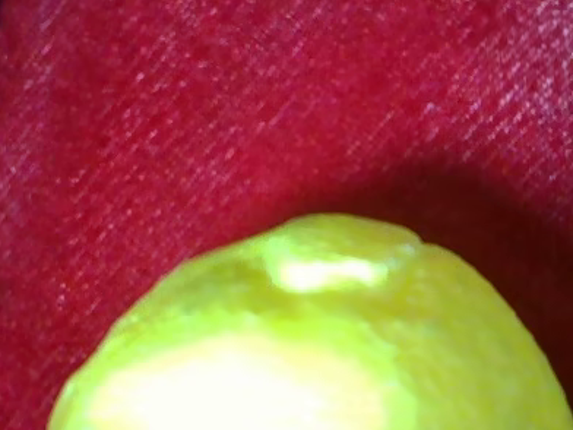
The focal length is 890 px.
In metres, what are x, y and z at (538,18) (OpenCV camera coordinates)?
(0.034, -0.027, 0.124)

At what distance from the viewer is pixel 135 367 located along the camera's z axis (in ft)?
0.27

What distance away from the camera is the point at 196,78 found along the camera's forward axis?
0.13 meters

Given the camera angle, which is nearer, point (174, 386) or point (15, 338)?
point (174, 386)

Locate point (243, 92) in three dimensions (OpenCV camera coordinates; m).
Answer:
(-0.006, -0.018, 0.131)

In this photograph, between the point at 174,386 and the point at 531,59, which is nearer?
the point at 174,386

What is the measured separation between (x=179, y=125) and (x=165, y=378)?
5.9cm

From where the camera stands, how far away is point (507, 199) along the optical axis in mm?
128

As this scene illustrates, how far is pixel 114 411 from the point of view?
0.08m

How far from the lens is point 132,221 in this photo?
136 mm

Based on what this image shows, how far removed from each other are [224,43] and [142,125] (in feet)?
0.06

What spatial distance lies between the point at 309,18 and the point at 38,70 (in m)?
0.04

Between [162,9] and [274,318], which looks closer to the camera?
[274,318]

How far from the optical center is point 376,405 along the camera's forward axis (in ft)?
0.26

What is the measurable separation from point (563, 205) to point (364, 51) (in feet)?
0.12

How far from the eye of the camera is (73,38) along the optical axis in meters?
0.13

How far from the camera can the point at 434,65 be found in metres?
0.13

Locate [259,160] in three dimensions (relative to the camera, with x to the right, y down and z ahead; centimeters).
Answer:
(-0.4, -0.8, 13.2)

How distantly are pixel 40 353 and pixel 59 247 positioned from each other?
1.8 cm

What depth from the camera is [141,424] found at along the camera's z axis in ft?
0.26

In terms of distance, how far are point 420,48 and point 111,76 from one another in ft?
0.15
